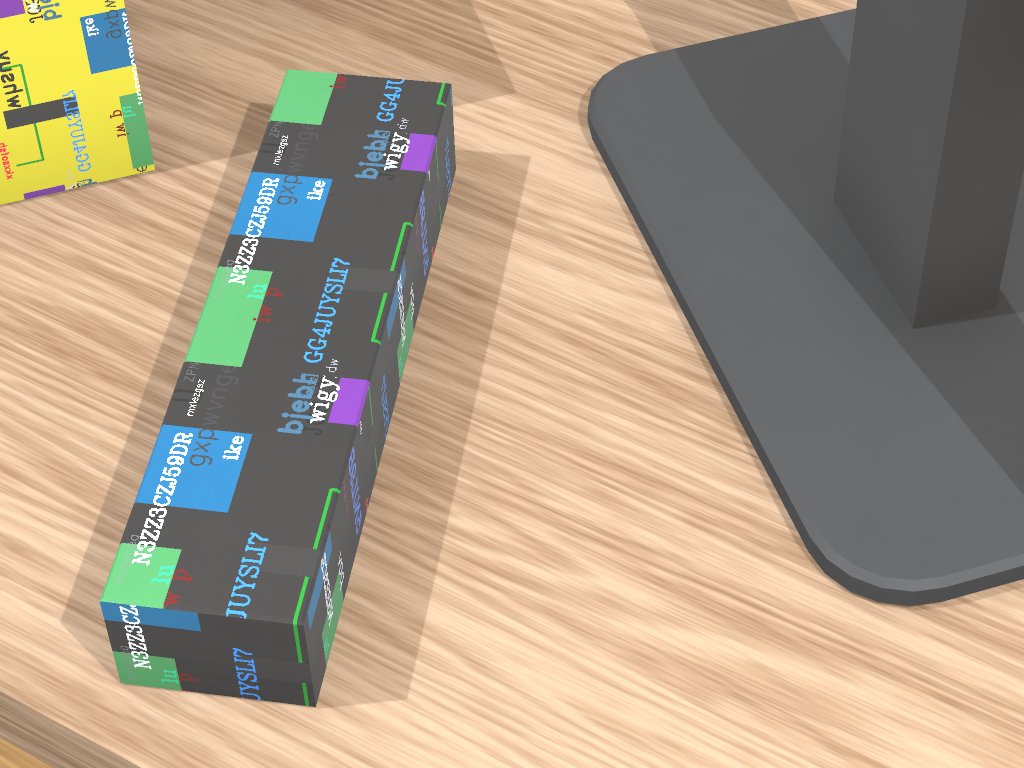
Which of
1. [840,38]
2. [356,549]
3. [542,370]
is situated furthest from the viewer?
[840,38]

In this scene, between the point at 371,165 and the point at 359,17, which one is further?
the point at 359,17

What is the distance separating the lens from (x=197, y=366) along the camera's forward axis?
57.0cm

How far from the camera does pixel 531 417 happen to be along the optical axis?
1.979 ft

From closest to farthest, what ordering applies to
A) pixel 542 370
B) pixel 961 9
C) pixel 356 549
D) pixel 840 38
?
pixel 961 9
pixel 356 549
pixel 542 370
pixel 840 38

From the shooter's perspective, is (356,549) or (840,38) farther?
(840,38)

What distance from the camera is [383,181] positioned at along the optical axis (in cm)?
61.7

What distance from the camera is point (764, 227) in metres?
0.638

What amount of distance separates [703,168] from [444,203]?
0.254 feet

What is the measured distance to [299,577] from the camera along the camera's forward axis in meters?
0.523

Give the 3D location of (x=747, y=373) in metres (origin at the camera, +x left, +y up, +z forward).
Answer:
(-0.064, 0.003, 0.599)

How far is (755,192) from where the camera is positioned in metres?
0.648

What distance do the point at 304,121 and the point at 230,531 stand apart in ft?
0.494

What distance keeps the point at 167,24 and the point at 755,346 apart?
9.41 inches

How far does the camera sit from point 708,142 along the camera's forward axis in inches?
26.10

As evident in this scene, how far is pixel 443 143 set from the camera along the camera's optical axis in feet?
2.108

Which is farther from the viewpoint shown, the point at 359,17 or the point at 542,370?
the point at 359,17

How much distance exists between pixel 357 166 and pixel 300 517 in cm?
12.7

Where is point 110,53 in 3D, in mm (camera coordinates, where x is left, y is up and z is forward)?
(116, 95, 637)

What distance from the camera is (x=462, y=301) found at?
63.4 centimetres

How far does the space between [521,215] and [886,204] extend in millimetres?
112

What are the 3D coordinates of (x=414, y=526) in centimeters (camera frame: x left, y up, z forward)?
(2.5, -3.7, 57.8)

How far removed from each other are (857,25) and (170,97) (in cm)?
22.5
